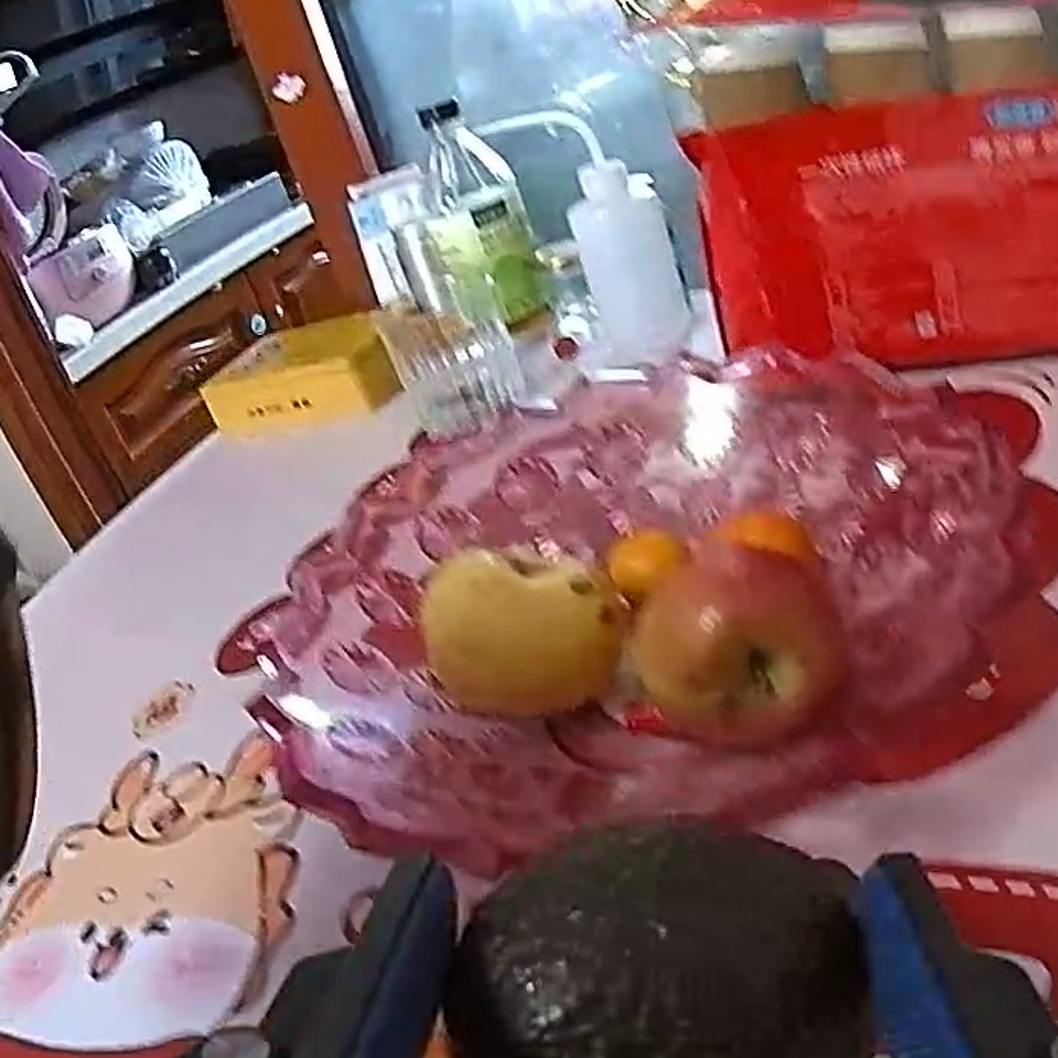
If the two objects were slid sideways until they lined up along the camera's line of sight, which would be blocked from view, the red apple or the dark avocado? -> the red apple
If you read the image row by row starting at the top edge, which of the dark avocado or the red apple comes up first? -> the red apple
